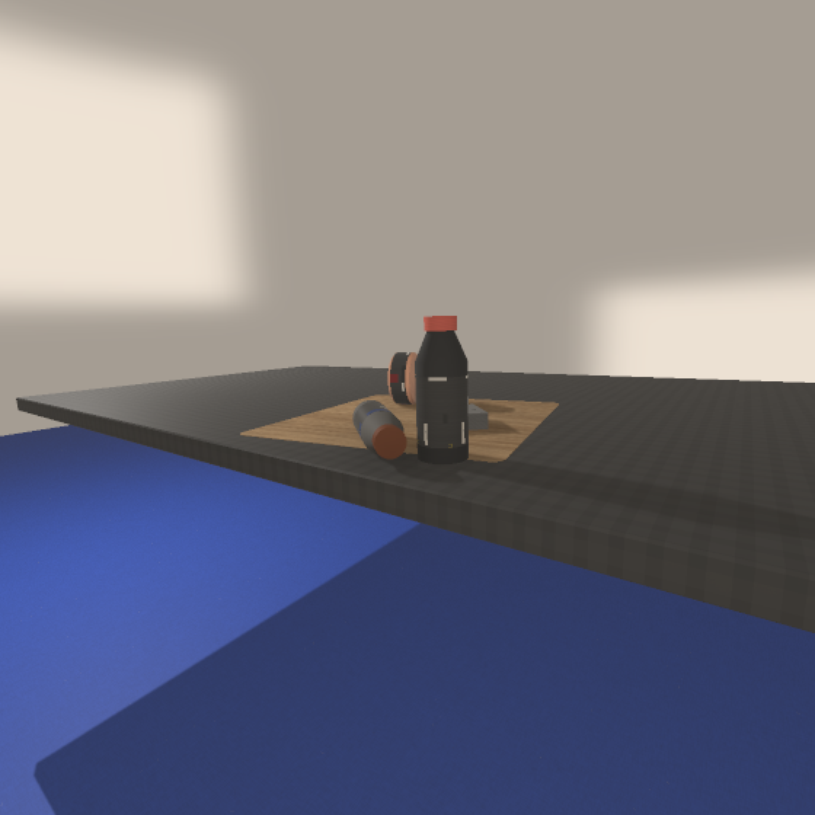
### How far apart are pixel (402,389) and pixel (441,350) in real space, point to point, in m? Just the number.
0.305

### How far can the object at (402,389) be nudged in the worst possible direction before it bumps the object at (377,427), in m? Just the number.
0.168

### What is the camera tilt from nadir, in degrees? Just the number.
80

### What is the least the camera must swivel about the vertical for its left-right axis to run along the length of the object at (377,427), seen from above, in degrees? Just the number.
77

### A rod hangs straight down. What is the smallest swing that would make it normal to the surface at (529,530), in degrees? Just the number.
90

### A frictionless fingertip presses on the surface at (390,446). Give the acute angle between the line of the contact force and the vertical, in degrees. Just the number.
90

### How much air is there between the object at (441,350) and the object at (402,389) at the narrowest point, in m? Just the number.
0.248

